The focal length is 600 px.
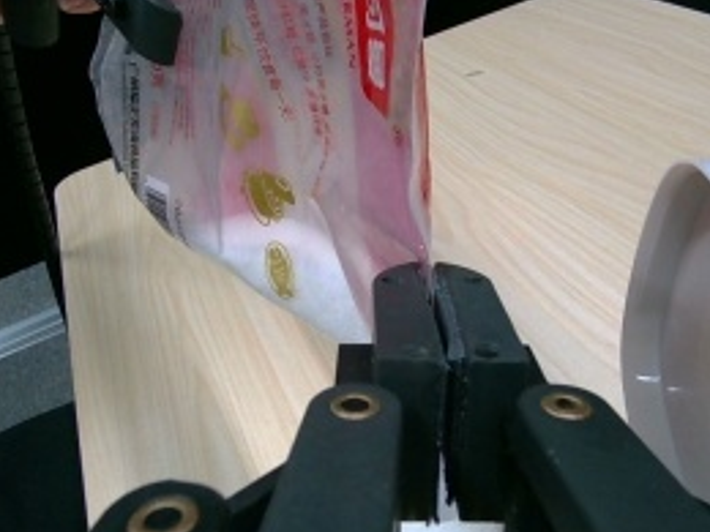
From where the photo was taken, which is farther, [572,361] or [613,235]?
[613,235]

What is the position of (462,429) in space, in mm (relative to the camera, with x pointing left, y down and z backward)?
(-15, 22, -80)

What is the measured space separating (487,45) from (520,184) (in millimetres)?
239

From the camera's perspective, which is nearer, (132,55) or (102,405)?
(132,55)

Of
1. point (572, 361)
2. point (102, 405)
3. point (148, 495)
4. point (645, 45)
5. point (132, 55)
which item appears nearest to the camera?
point (148, 495)

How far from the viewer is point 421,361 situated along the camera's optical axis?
7.9cm

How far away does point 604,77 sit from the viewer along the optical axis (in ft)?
1.588

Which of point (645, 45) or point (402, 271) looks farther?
point (645, 45)

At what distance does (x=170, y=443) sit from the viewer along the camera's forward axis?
0.301 meters

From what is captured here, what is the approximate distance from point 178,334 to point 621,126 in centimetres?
33.9

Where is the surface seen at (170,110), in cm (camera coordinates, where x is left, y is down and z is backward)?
(6.6, -5.6, -21.5)

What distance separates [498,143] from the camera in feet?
1.454

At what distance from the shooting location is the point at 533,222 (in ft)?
1.208

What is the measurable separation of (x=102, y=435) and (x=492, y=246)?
24.3 centimetres

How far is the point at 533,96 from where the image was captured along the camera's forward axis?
482mm

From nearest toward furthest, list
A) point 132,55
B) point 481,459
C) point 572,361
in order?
point 481,459 < point 132,55 < point 572,361

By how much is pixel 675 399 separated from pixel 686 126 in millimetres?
347

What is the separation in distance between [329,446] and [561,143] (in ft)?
1.338

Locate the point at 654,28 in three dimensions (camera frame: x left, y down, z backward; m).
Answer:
(-0.273, -0.217, -0.532)

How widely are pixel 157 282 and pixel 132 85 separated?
201 millimetres

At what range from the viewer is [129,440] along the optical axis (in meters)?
0.308

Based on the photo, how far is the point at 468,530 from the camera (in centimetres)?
23.7

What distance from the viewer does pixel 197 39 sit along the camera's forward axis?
19.0 cm
